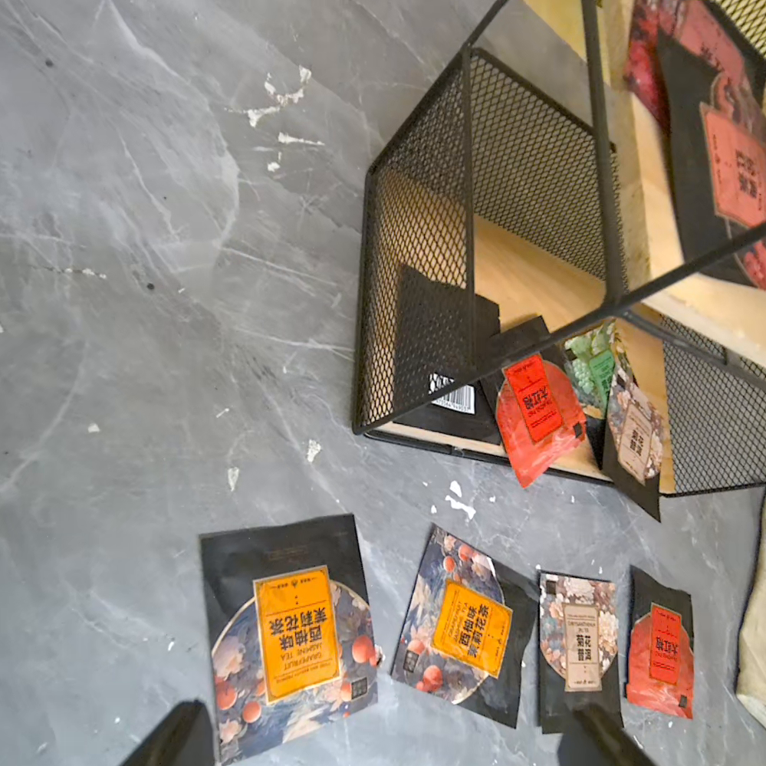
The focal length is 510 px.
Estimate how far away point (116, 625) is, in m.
0.207
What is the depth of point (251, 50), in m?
0.291
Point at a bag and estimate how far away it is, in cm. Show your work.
Position in the image: (296, 657)
Edge pixels: (211, 650), (371, 626)
Size in the image = sqrt((371 - 211)^2 + (650 - 626)^2) = 162 px
Real size: about 7.9 cm
Depth = focal length * real size / size in the image = 510 * 7.9 / 162 = 24.9 cm
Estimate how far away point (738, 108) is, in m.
0.196
